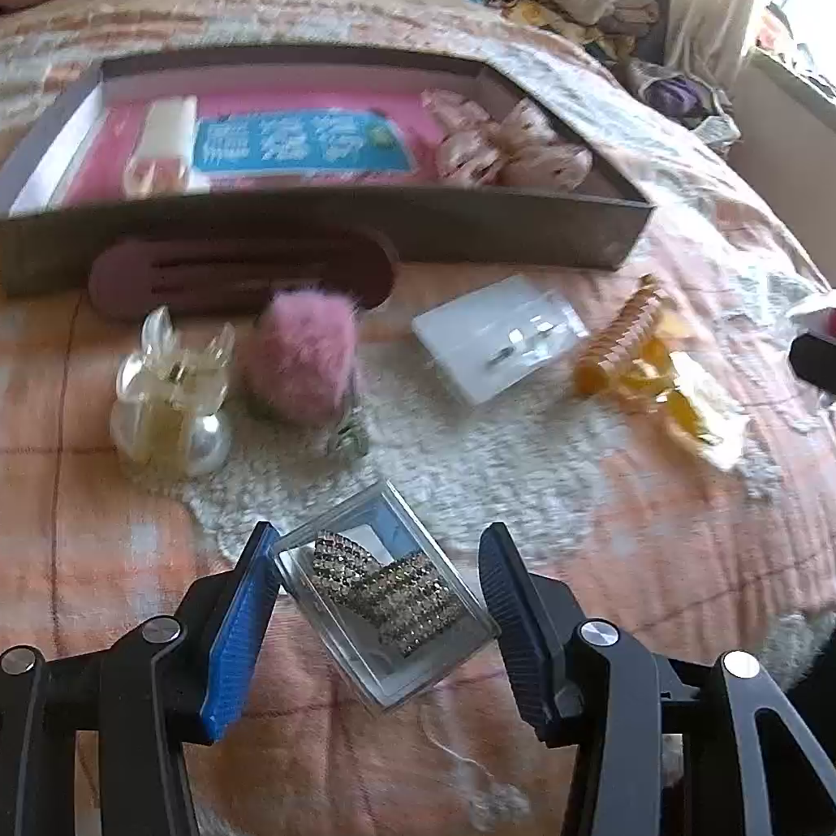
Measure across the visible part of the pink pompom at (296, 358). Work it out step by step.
True span ≈ 4.1 cm
Edge pixels: (294, 425), (299, 290)
Apparent span = √((299 − 294)² + (425 − 290)²) = 135 px
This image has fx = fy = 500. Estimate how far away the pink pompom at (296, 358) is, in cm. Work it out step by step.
Depth = focal length × true span ÷ apparent span = 500 × 4.1 ÷ 135 = 15.2 cm
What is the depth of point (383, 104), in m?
0.30
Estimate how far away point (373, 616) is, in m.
0.09
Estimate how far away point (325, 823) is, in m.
0.10
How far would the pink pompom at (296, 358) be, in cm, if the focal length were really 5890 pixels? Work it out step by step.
Depth = focal length × true span ÷ apparent span = 5890 × 4.1 ÷ 135 = 178.9 cm
